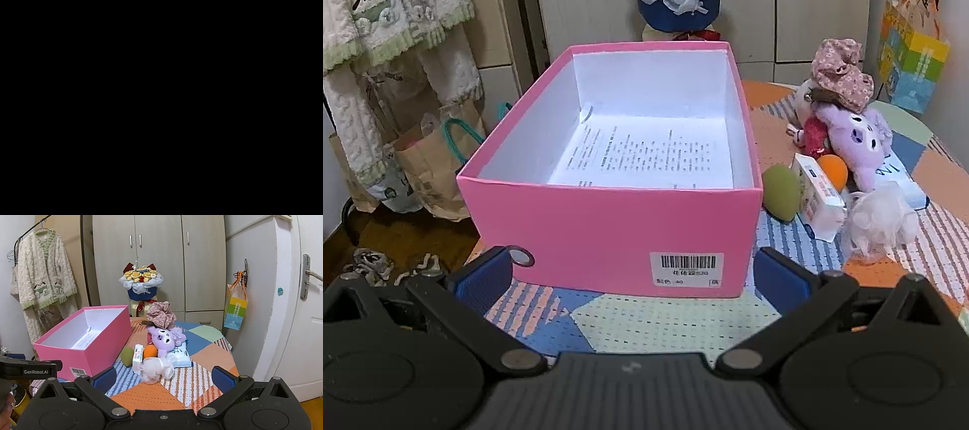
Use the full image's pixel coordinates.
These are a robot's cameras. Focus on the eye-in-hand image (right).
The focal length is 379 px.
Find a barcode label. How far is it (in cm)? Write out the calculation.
Pixel: (687, 267)
Opposite edges: (651, 269), (722, 271)
Apparent size = √((722 − 651)² + (271 − 269)²) = 71 px
Actual size ≈ 5.0 cm
Depth = focal length × actual size ÷ apparent size = 379 × 5.0 ÷ 71 = 26.7 cm
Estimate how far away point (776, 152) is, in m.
0.425
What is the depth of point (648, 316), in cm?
26.3
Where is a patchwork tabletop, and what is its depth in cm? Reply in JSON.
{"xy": [675, 320], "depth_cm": 25.8}
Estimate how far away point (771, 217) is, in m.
0.338
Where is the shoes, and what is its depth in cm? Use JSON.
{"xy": [371, 262], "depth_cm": 113.2}
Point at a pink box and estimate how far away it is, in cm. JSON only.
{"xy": [604, 224], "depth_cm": 23.6}
